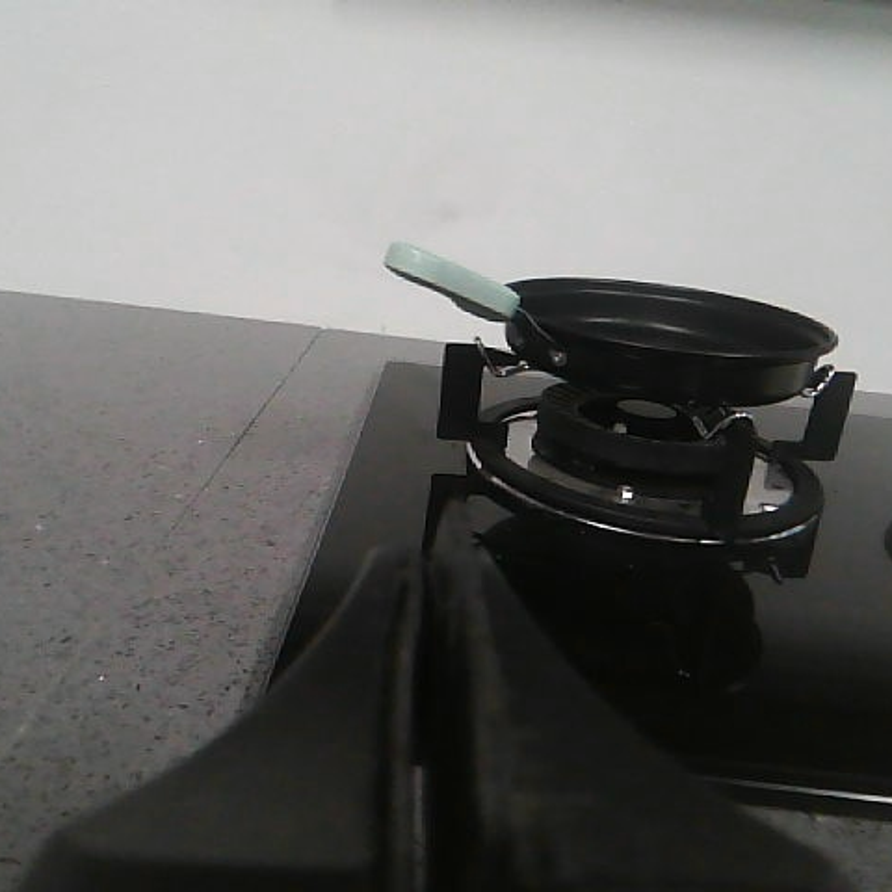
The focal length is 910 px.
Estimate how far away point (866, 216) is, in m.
0.694
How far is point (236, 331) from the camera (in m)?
0.698
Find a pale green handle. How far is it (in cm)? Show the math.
Location: (454, 279)
Edges: (387, 253), (515, 312)
Span in pixels = √((515 - 387)² + (312 - 253)²) = 141 px
True span ≈ 5.9 cm
Distance = focal length · true span / span in pixels = 910 · 5.9 / 141 = 38.1 cm
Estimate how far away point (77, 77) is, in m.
0.684
